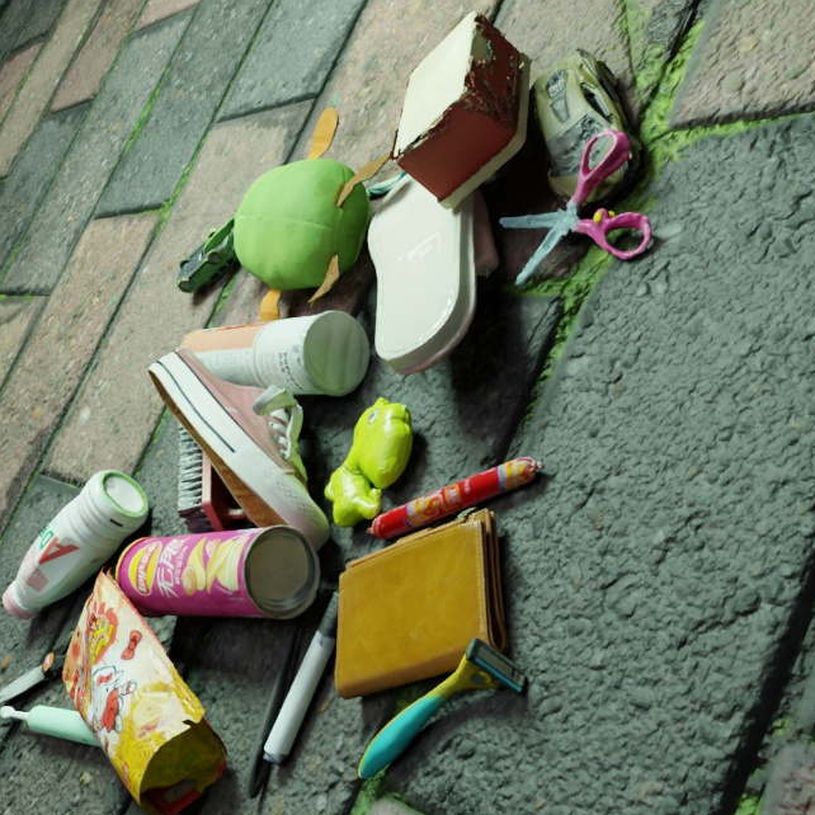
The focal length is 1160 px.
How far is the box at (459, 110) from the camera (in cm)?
91.7
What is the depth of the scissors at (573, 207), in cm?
83.6
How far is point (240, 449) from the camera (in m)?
0.919
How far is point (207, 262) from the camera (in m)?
1.256
